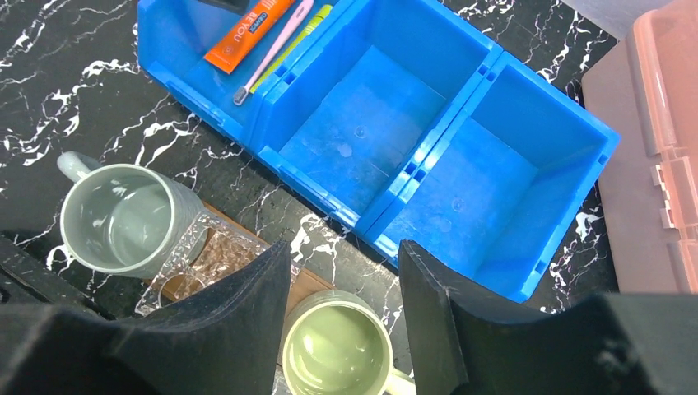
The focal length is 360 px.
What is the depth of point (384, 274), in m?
0.420
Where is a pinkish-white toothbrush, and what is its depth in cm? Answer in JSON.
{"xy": [294, 25], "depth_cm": 46.0}
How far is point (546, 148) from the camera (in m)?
0.430
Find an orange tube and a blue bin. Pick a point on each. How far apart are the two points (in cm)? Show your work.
Orange tube: pixel (234, 47), depth ~ 43.4 cm
Blue bin: pixel (486, 206), depth ~ 45.0 cm
Offset in the image plane ~ 36.9 cm
Depth offset = 45.0 - 43.4 = 1.6 cm
Distance = sqrt(offset in the image plane**2 + depth offset**2) = sqrt(36.9**2 + 1.6**2) = 36.9 cm
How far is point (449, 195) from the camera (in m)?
0.447
